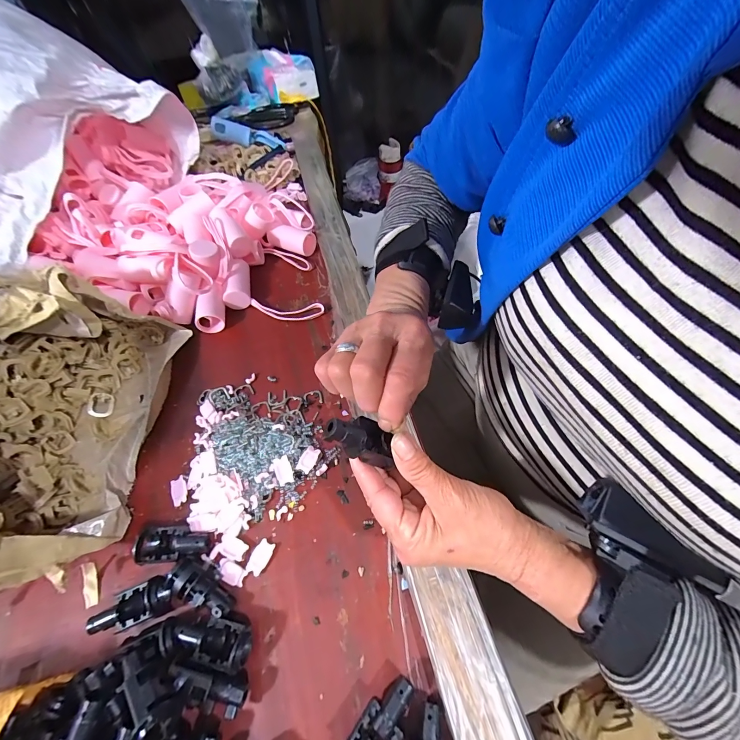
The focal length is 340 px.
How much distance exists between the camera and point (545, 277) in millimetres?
186

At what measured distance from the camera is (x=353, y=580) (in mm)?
259

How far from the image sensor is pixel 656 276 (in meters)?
0.148

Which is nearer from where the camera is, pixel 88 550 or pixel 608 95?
pixel 608 95

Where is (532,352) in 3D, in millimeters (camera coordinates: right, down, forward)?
(99, -11, 205)

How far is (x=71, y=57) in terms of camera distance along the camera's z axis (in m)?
0.430

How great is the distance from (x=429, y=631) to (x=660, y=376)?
0.210 meters

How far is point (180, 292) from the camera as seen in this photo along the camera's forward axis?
375mm

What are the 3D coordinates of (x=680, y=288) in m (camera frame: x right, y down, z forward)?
(0.130, -0.034, 0.140)

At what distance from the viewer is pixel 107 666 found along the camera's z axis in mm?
219

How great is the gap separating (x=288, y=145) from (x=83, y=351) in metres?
0.463

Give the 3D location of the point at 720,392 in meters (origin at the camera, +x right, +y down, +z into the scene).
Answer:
(0.143, 0.009, 0.137)

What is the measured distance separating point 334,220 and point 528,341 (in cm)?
36.8

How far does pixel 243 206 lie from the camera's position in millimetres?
450

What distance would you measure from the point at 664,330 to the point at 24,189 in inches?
25.16

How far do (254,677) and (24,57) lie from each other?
667 millimetres

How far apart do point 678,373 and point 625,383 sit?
19mm

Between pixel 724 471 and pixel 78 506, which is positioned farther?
pixel 78 506

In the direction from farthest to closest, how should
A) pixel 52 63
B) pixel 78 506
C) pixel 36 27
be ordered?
pixel 36 27 → pixel 52 63 → pixel 78 506

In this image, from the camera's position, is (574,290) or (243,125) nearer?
(574,290)

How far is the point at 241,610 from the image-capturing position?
0.828 feet

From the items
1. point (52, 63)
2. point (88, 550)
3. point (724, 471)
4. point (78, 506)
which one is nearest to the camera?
point (724, 471)

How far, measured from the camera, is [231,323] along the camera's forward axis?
0.410 meters
